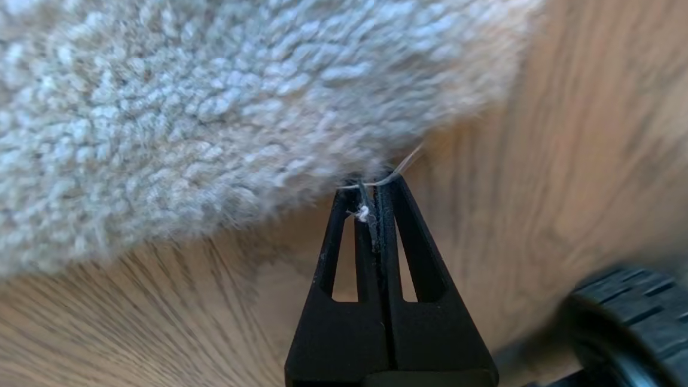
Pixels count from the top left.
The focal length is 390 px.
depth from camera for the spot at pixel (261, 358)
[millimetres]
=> Approx. 226 mm.
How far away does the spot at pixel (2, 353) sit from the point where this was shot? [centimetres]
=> Approx. 15.1 cm.
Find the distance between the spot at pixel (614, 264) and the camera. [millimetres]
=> Approx. 281 mm.
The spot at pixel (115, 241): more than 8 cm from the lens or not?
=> Yes.
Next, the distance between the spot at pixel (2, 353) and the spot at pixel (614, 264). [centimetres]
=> Approx. 35.9 cm.
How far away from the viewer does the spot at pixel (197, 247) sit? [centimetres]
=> Approx. 14.2 cm.
